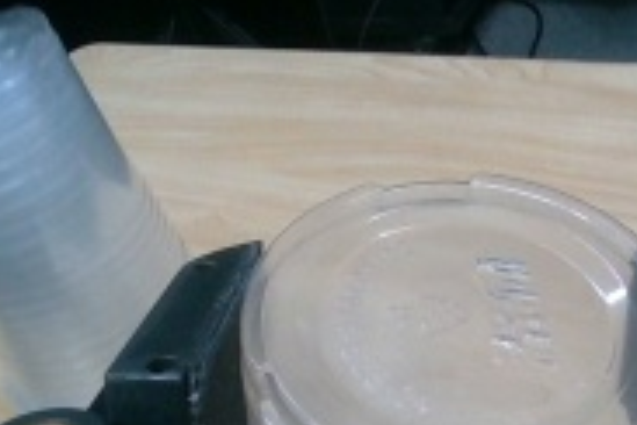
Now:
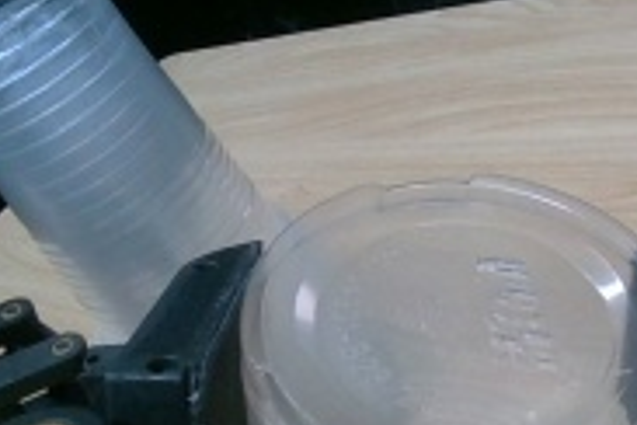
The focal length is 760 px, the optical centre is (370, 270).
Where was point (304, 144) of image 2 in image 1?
[225, 169]
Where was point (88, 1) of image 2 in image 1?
[39, 47]
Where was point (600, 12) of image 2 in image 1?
[527, 89]
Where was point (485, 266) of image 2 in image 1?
moved
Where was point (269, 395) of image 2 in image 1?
moved
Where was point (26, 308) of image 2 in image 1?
moved
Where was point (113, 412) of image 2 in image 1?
on the gripper
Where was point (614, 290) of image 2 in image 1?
moved
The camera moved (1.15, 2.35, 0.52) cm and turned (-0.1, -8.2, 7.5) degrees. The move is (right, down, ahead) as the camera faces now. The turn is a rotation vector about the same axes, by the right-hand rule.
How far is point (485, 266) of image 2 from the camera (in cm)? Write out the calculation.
Match in image 1: it moved, so can't triangulate
Depth ≈ 8.5 cm
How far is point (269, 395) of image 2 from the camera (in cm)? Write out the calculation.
Match in image 1: it moved, so can't triangulate
Depth ≈ 7.5 cm
